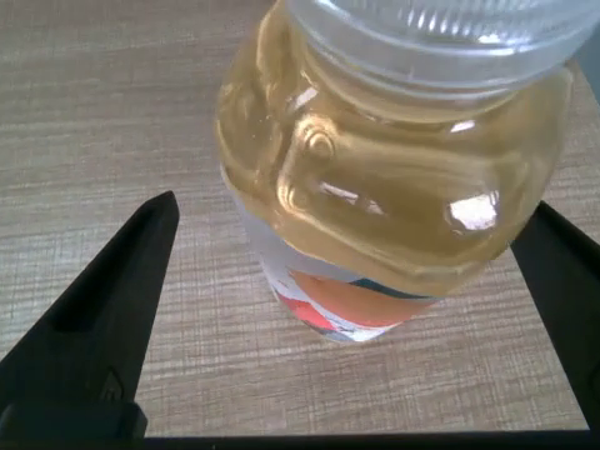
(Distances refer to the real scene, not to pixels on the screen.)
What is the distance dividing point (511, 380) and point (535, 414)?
1.6 cm

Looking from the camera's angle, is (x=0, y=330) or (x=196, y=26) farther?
(x=196, y=26)

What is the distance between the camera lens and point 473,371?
0.586ft

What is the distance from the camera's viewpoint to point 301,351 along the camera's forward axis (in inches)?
7.04

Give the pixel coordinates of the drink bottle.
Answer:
[391, 188]

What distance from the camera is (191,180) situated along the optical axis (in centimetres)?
21.0

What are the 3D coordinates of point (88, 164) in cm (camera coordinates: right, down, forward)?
(-11.3, -3.2, 21.6)

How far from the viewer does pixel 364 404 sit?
0.566ft

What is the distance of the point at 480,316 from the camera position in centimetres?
18.8

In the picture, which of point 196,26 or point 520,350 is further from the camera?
point 196,26

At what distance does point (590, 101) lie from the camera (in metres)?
0.228

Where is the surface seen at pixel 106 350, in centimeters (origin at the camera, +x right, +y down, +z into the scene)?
(-3.7, 2.4, 7.8)

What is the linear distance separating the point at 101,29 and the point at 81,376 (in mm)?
252

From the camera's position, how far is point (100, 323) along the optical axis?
79 millimetres

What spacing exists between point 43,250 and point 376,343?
16.6cm

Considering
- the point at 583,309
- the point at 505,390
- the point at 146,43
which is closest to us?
the point at 583,309

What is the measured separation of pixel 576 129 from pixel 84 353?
0.254m

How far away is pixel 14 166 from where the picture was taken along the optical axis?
21.5 centimetres
